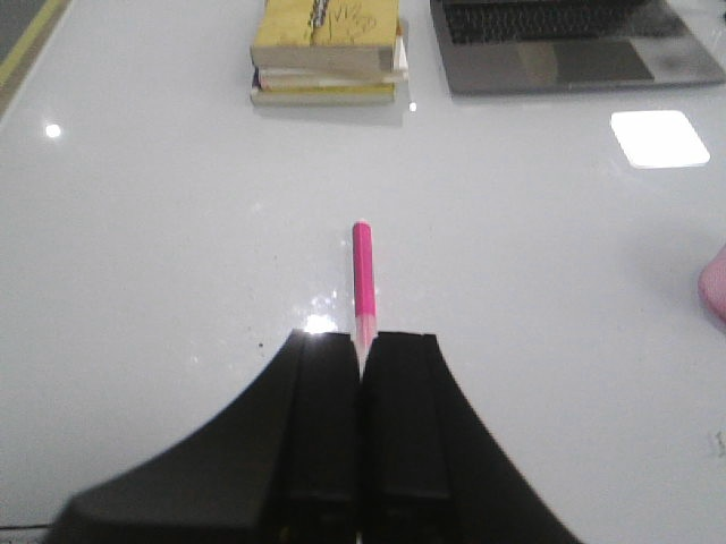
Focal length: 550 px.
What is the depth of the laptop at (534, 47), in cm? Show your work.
Physical size ≈ 30.0 cm
Opposite edges: (439, 47), (702, 47)
Size in pixels = 702 - 439 = 263 px
Distance = focal length * physical size / size in pixels = 550 * 30.0 / 263 = 62.7 cm
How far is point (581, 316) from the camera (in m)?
0.423
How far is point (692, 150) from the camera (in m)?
0.541
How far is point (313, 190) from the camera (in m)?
0.512
